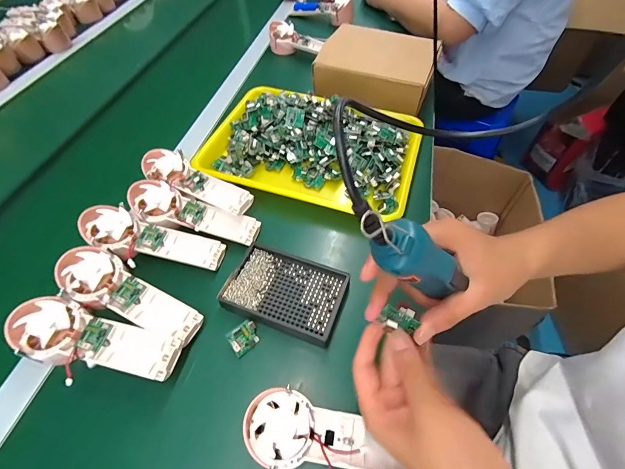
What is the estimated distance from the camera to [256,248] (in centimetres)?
42.6

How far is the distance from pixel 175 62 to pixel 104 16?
36.6 cm

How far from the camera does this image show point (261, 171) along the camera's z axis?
52.1 centimetres

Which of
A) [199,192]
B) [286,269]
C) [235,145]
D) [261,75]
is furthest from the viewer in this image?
[261,75]

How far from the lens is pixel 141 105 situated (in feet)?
3.697

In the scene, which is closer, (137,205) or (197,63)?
(137,205)

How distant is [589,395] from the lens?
0.322 m

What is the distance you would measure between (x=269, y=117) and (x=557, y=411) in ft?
1.785

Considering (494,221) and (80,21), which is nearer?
(80,21)

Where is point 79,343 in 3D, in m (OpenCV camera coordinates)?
(-0.242, 0.113, 0.340)

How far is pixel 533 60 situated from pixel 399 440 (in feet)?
3.333

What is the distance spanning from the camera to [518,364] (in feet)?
1.427

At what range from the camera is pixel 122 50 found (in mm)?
978

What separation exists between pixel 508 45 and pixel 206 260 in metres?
0.907

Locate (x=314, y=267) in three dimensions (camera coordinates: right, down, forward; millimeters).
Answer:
(3, 42, 412)

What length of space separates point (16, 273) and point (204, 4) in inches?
44.11

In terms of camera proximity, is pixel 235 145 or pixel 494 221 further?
pixel 494 221

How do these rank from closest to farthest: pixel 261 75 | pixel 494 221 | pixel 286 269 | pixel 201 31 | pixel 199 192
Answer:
pixel 286 269
pixel 199 192
pixel 261 75
pixel 494 221
pixel 201 31

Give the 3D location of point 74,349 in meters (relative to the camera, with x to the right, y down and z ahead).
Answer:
(-0.247, 0.119, 0.339)

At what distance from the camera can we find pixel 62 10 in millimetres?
769

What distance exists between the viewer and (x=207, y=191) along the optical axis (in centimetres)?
46.5

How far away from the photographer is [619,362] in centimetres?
29.6

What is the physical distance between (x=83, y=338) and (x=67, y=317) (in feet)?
0.104
